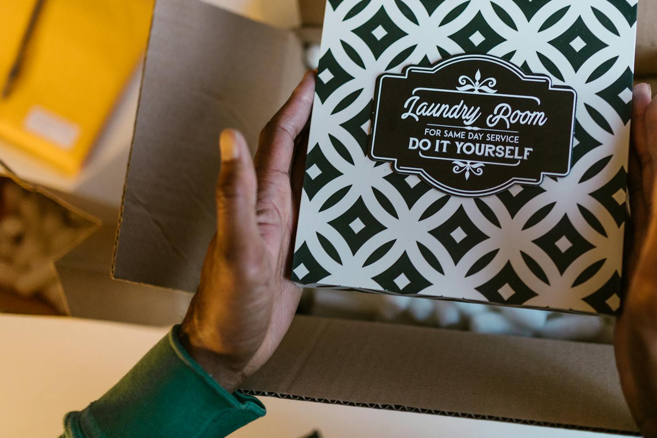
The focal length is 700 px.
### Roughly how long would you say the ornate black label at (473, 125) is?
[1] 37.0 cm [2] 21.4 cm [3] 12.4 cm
3

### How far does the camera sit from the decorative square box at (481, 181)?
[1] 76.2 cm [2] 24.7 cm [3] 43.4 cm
3

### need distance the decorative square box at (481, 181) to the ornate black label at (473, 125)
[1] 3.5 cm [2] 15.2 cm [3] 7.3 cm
1

